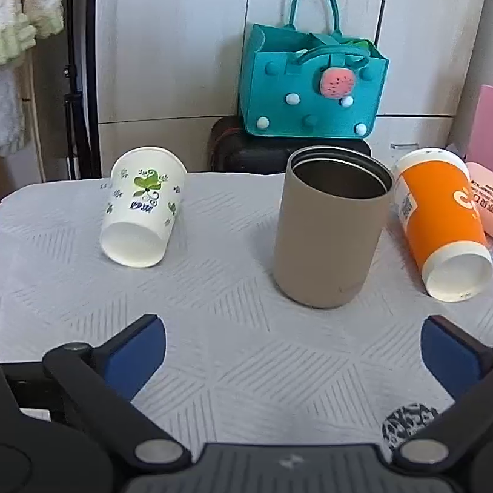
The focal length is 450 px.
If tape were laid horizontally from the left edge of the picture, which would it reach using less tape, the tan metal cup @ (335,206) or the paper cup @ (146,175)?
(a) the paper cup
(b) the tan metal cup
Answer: a
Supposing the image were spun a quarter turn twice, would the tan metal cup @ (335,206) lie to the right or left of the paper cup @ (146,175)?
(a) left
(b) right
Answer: a
